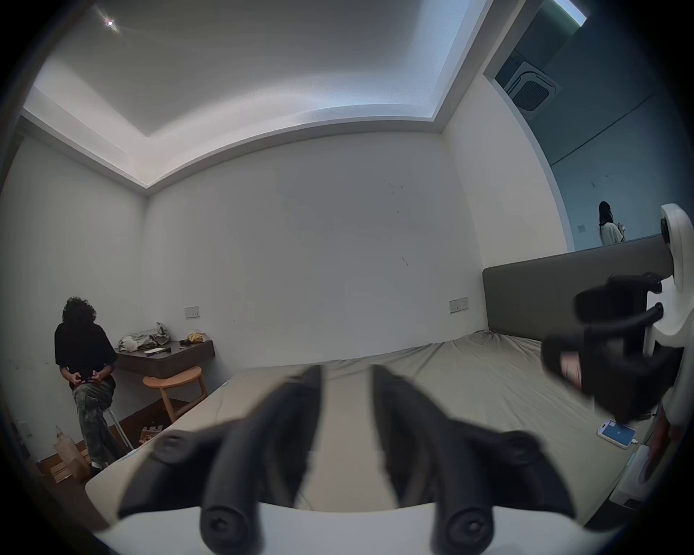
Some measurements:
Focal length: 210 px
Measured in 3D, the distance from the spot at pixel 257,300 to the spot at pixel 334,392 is 0.888 m.
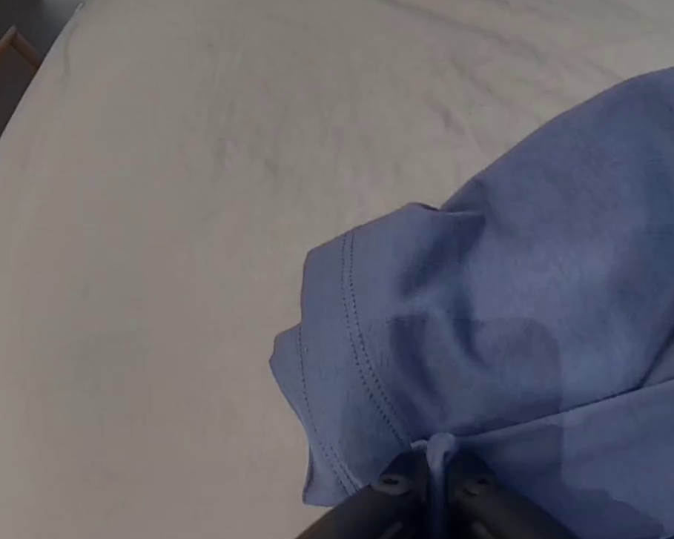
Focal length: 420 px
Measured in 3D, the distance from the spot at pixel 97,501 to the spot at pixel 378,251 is 0.175 m.
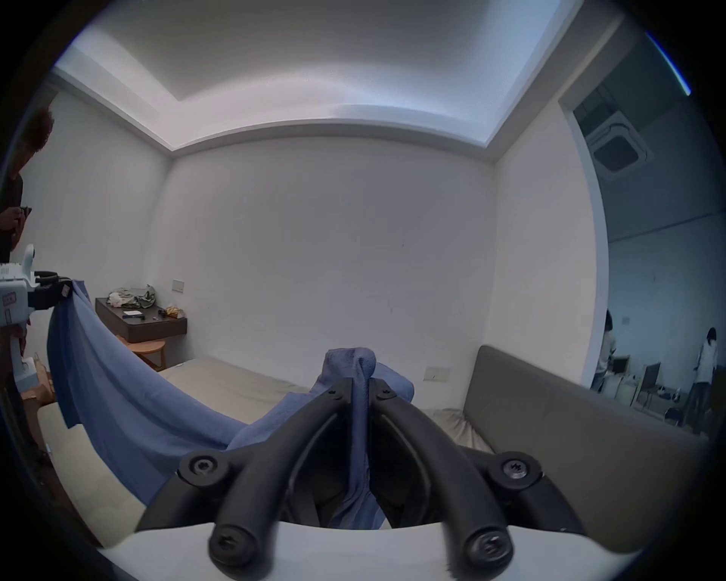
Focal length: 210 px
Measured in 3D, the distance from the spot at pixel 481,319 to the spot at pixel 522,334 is 0.386 m.
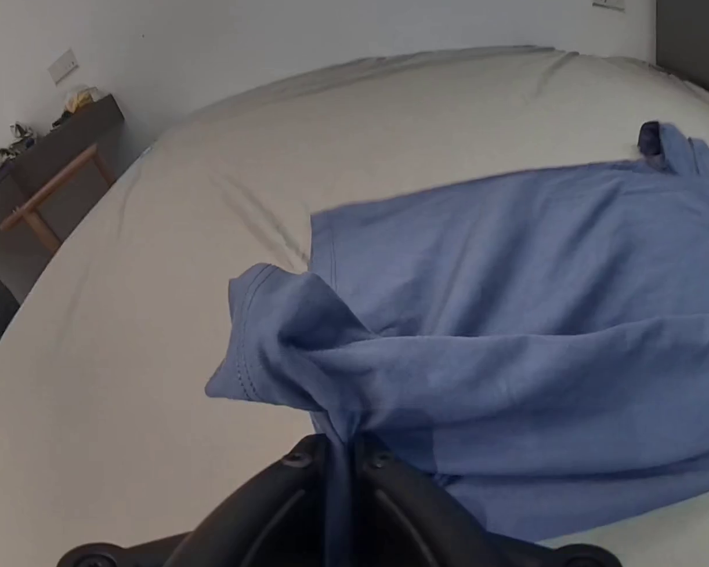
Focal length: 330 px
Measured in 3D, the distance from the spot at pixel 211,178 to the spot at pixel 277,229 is 0.256 m.
